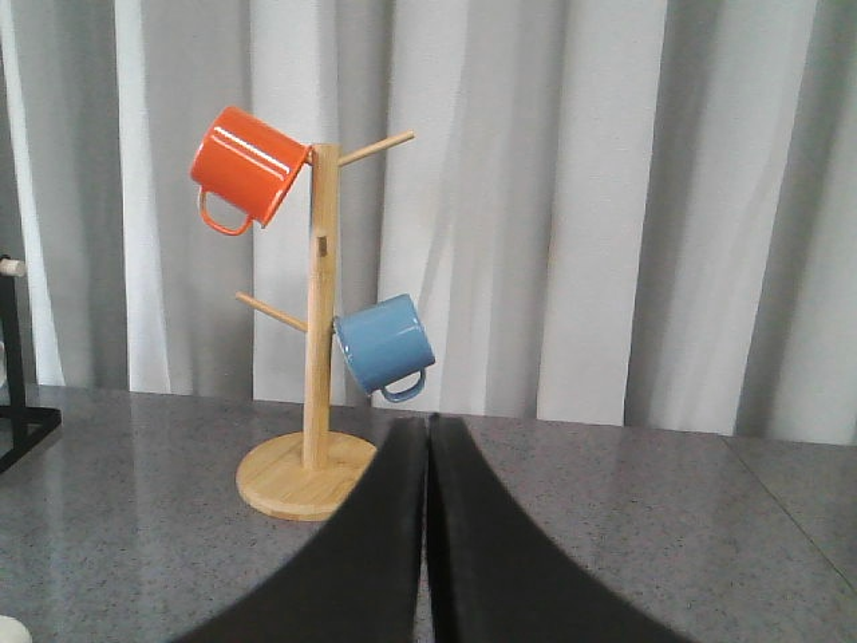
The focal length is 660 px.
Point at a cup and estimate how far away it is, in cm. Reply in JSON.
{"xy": [248, 161], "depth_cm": 48.9}
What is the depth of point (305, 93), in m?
0.644
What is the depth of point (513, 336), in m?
0.725
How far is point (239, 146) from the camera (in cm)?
48.7
